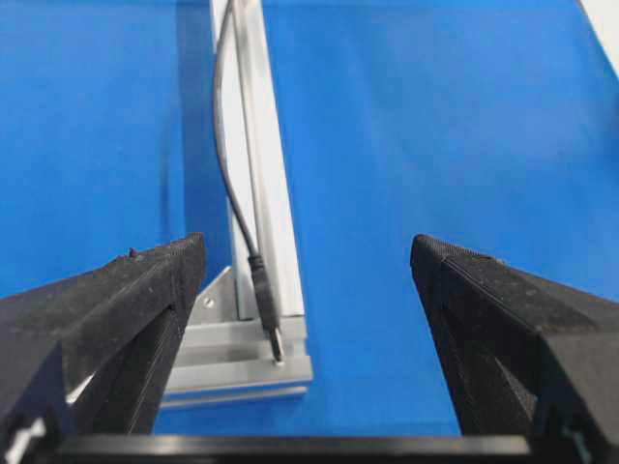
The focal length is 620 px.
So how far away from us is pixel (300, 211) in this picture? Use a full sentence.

Along the camera's viewing axis, pixel (300, 211) is 346 millimetres out.

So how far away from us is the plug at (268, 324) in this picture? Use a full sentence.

Along the camera's viewing axis, the plug at (268, 324) is 273 millimetres out.

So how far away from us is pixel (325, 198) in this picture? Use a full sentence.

Along the camera's viewing axis, pixel (325, 198) is 353 millimetres out.

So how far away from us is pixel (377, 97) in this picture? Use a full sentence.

Along the camera's viewing axis, pixel (377, 97) is 402 millimetres out.

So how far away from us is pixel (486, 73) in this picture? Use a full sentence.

Along the camera's viewing axis, pixel (486, 73) is 428 millimetres out.

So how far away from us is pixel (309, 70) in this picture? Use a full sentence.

Along the camera's viewing axis, pixel (309, 70) is 405 millimetres out.

